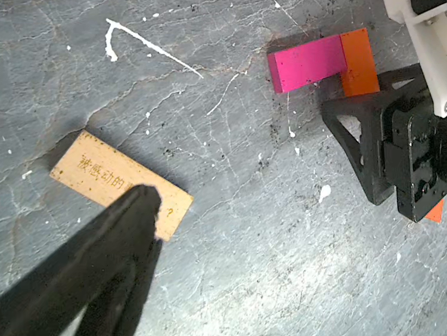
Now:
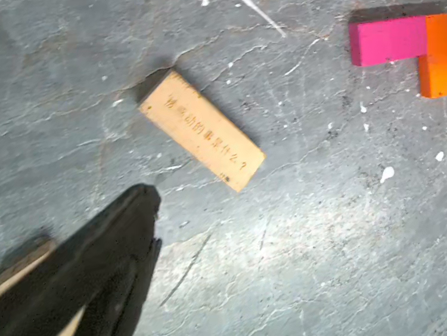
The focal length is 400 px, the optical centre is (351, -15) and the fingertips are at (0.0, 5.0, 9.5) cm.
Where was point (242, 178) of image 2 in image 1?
[170, 225]
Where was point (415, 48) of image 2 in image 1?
[335, 66]
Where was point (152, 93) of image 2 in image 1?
[63, 157]
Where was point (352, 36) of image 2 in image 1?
[271, 66]
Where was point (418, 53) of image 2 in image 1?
[338, 70]
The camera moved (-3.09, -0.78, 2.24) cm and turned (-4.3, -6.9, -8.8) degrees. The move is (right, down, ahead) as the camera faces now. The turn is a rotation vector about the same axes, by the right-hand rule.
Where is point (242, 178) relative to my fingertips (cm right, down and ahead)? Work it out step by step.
Same point in image 1: (170, 225)
Lens distortion: small
Without the rotation = (170, 225) rotated by (4.3, 6.9, 8.8) degrees = (202, 152)
Disparity in x = 202 - 242 = -40 px
Pixels from centre = 202 - 351 = -149 px
Depth = (focal length × move right - pixels from centre × move ahead) / disparity = (400 × (-3.09) - (-149) × 2.24) / (-40) = (-1236 - (-333.76)) / (-40) = -902.24 / (-40) = 22.6 cm
Right of the camera ≈ -6.2 cm
Down from the camera ≈ 10.2 cm
Offset = (right, down, depth) - fingertips = (-6.2, 10.2, 22.6) - (0.0, 5.0, 9.5) = (-6.2, 5.2, 13.1) cm
If I closed now, would that point be between the fingertips? no
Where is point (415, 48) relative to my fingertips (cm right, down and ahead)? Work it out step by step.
Same point in image 1: (335, 66)
Lens distortion: small
Without the rotation = (335, 66) rotated by (4.3, 6.9, 8.8) degrees = (373, 36)
Disparity in x = 373 - 415 = -42 px
Pixels from centre = 373 - 351 = 22 px
Depth = (focal length × move right - pixels from centre × move ahead) / disparity = (400 × (-3.09) - 22 × 2.24) / (-42) = (-1236 - 49.28) / (-42) = -1285.28 / (-42) = 30.6 cm
Right of the camera ≈ 4.9 cm
Down from the camera ≈ 4.5 cm
Offset = (right, down, depth) - fingertips = (4.9, 4.5, 30.6) - (0.0, 5.0, 9.5) = (4.9, -0.5, 21.1) cm
If I closed now, would that point be between the fingertips? no
